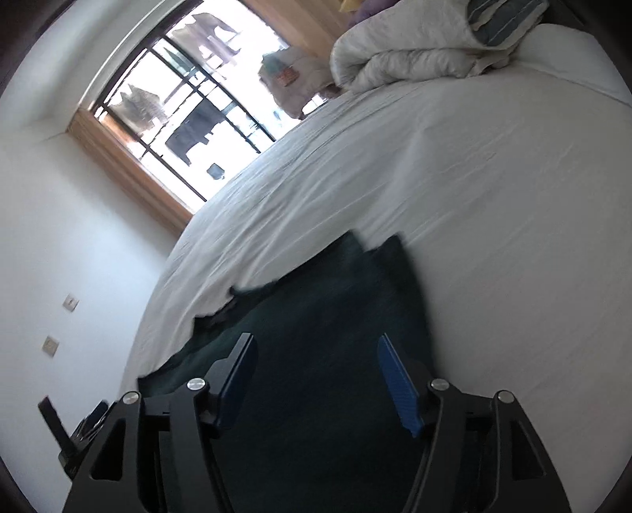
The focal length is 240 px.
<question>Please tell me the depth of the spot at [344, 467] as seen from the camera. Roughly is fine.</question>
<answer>0.11 meters</answer>
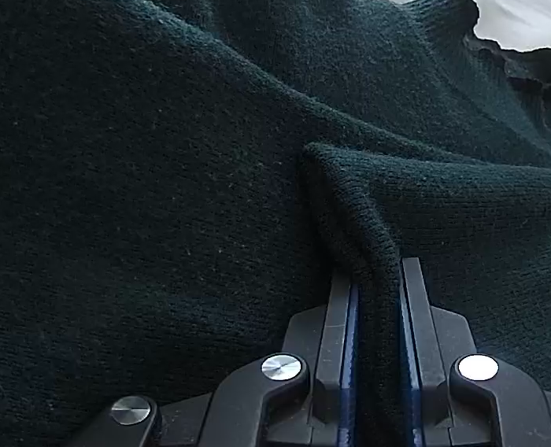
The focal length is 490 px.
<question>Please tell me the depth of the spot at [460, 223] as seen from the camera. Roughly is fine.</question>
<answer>0.14 meters</answer>
